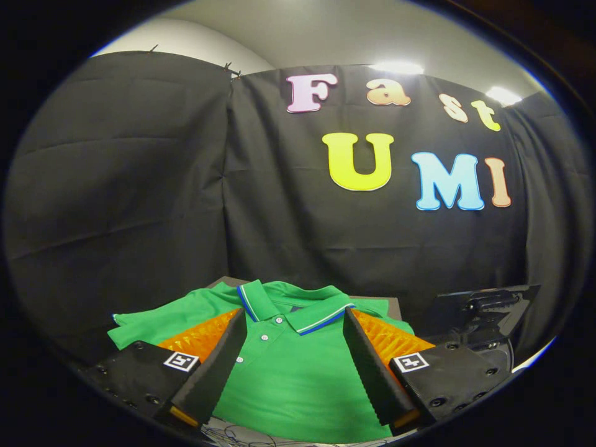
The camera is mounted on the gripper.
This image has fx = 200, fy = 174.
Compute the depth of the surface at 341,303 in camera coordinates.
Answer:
10.9 inches
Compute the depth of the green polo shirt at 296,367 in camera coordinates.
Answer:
6.8 inches
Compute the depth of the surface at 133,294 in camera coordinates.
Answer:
19.8 inches
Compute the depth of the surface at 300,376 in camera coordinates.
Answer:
6.2 inches
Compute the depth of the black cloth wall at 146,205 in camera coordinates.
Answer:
22.0 inches
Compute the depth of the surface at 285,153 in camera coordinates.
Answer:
34.2 inches
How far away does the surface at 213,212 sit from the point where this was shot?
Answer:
32.0 inches
